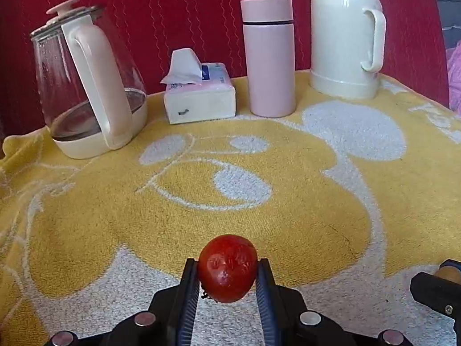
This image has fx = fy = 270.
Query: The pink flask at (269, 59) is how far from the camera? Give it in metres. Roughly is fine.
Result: 0.30 metres
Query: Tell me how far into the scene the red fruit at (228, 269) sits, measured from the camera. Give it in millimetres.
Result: 109 millimetres
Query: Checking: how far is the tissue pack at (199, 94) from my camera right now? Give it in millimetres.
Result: 335 millimetres
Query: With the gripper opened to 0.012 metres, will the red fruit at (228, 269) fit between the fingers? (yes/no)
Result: No
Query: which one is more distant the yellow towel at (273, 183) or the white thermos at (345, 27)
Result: The white thermos
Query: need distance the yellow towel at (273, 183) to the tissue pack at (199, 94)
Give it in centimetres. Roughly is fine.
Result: 17 centimetres
